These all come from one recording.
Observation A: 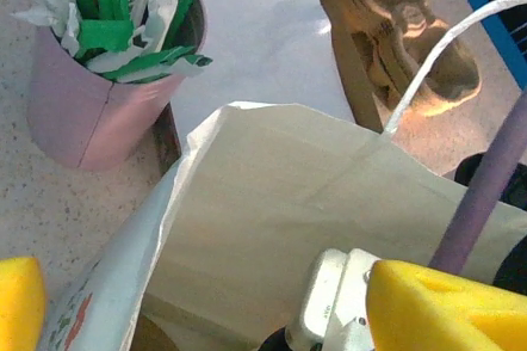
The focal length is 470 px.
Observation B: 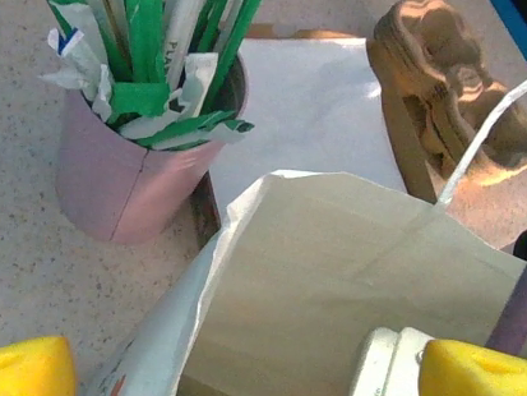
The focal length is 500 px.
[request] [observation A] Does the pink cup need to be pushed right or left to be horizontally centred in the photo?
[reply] right
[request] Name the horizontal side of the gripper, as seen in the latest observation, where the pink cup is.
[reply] left
